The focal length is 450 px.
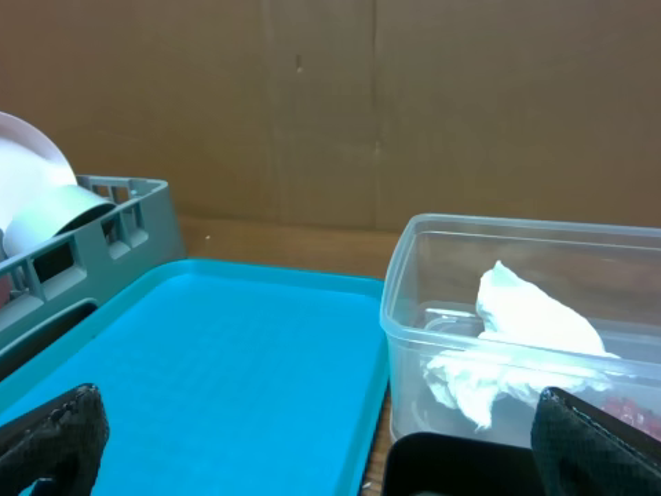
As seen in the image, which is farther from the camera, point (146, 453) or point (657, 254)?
point (657, 254)

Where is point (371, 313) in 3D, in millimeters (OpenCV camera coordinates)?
(41, 67, 458)

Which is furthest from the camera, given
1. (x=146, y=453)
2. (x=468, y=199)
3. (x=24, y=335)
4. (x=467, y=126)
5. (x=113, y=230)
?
(x=468, y=199)

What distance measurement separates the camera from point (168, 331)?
43.7 cm

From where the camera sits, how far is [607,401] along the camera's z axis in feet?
0.809

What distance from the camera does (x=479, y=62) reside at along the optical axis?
51.5cm

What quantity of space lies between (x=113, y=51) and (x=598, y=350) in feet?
2.364

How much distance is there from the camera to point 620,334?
0.407 metres

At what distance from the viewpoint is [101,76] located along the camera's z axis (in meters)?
0.682

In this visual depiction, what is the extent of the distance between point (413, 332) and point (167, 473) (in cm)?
19.0

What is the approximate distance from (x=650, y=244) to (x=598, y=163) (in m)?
0.187

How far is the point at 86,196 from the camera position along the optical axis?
45.0 cm

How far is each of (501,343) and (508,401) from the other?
0.045 metres

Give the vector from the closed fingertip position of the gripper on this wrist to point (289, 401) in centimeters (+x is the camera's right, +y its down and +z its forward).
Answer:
(-2.9, 8.6, 25.4)

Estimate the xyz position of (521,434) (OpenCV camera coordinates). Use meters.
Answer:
(0.115, 0.113, 0.272)

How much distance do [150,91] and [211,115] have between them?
4.22 inches

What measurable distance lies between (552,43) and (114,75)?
60.4cm

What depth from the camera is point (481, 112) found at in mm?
537

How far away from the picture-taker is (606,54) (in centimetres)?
47.6

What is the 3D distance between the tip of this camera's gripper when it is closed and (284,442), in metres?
0.243

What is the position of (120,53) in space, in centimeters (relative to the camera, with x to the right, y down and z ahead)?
(-31.4, -29.1, 65.2)

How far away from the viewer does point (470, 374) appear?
0.261m

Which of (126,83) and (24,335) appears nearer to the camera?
(24,335)

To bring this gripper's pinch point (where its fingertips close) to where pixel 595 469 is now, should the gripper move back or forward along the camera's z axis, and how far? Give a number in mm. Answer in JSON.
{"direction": "back", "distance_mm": 19}

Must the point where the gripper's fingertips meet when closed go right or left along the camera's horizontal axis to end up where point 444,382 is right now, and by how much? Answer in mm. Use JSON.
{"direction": "right", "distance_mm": 71}

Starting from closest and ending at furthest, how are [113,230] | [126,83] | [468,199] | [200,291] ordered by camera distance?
[113,230] < [200,291] < [468,199] < [126,83]
